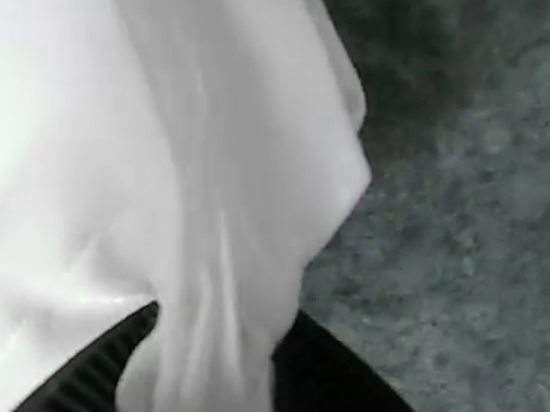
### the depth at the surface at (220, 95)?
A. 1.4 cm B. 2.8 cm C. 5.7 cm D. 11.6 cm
D

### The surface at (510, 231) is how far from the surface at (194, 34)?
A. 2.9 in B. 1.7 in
A

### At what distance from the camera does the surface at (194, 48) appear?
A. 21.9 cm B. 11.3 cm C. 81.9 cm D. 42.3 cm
B

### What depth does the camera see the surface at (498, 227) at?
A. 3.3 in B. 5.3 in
B

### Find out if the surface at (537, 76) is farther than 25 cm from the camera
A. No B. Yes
A

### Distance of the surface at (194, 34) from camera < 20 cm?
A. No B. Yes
B

